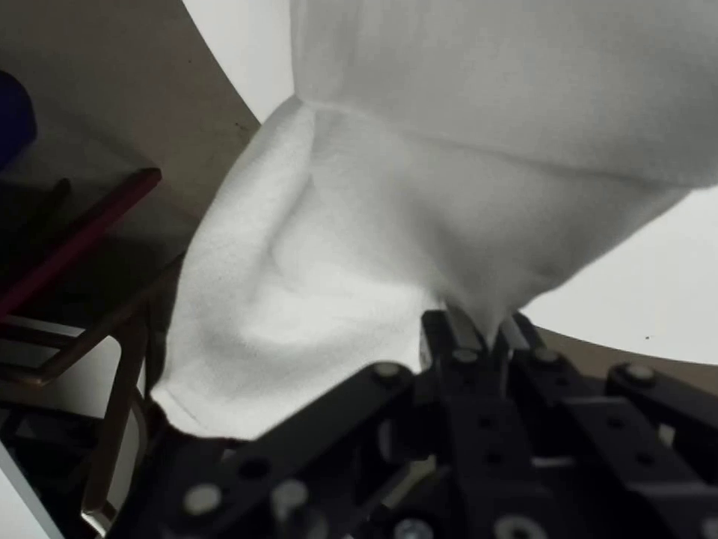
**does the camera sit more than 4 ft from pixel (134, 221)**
yes

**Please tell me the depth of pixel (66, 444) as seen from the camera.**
approx. 5.2 ft

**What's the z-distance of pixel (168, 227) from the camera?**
approx. 5.4 ft

